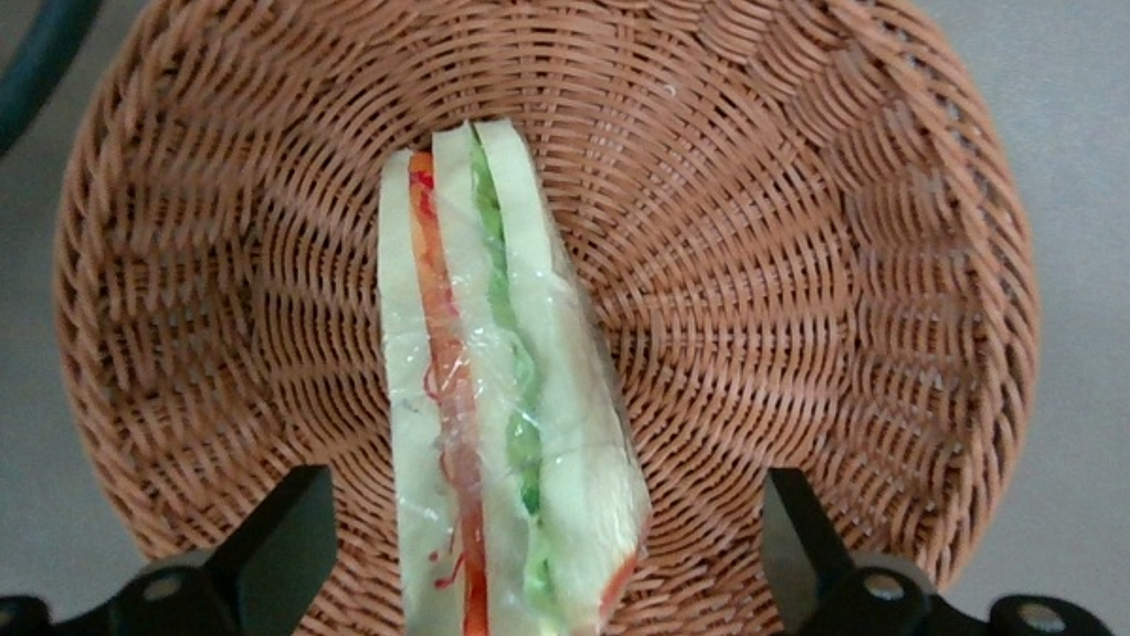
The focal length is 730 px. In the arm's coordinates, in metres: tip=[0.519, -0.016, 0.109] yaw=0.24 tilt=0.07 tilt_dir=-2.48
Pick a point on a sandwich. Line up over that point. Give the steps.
Sandwich: at (500, 425)
Where the gripper would land: (556, 468)
Gap right in the picture ≈ -0.014 m
Gap up in the picture ≈ 0.007 m
Picture right, in the arm's axes = (cos(yaw), sin(yaw)) = (cos(0.24), sin(0.24)) = (0.971, 0.238)
Picture up, in the arm's axes = (-sin(yaw), cos(yaw)) = (-0.238, 0.971)
Move = gap right × picture right + gap up × picture up = -0.014 × (0.971, 0.238) + 0.007 × (-0.238, 0.971) = (-0.015, 0.003) m
Target = tip + move = (0.519, -0.016) + (-0.015, 0.003) = (0.504, -0.013) m
Distance to move = √((-0.015)² + 0.003²) = 0.015 m
Already lined up (within 0.02 m)? 0.015 < 0.02, so yes
